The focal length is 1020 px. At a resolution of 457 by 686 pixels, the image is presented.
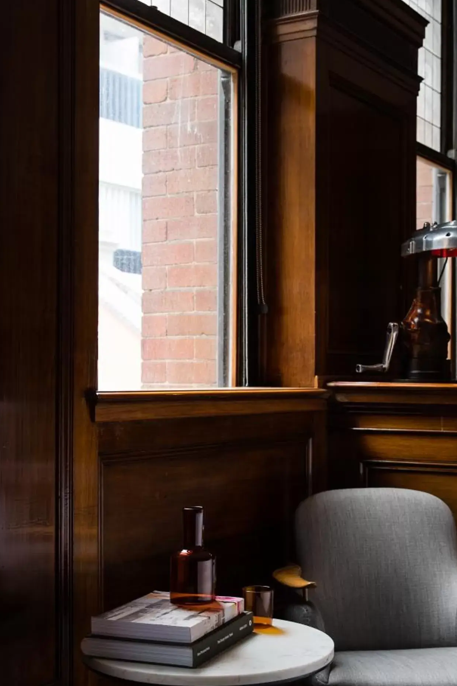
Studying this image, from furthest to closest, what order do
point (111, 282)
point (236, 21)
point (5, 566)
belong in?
1. point (236, 21)
2. point (111, 282)
3. point (5, 566)

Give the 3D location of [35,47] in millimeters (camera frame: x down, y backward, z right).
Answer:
(-622, -2195, -407)

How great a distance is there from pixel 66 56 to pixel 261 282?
4.48ft

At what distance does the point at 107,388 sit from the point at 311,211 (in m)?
1.09

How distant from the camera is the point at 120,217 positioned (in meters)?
2.88

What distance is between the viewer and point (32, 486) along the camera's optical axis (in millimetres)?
2158

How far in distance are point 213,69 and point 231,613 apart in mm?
1922

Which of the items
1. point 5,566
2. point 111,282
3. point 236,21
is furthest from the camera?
point 236,21

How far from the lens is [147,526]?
2.58 m

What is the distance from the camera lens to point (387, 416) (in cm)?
347

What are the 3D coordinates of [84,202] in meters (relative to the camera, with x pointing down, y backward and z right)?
(-0.31, -2.33, -0.32)

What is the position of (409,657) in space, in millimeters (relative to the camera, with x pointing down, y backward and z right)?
(853, -2721, 493)

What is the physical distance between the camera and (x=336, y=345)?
367cm

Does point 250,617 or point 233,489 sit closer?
point 250,617

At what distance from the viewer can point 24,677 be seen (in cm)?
212

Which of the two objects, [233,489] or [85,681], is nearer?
[85,681]

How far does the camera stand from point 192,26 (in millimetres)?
3269

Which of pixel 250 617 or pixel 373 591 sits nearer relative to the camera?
pixel 250 617

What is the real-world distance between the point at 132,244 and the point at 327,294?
0.91m

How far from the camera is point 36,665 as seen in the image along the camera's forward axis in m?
2.15

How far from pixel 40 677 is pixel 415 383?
5.83 ft

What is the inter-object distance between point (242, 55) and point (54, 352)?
1643 millimetres

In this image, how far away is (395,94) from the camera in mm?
4107
